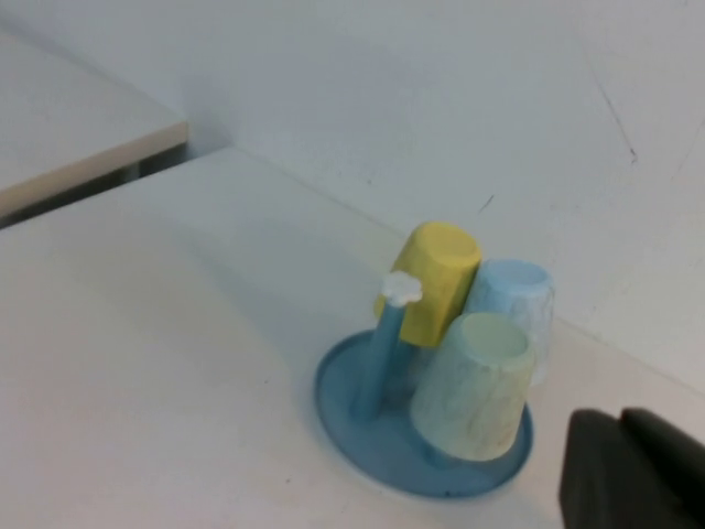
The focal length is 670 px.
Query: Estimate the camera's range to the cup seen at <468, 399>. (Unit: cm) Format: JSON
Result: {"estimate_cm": 43.3}
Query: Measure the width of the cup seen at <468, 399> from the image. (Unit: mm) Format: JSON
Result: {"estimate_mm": 66}
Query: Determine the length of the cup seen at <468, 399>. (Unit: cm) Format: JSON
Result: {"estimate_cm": 10.1}
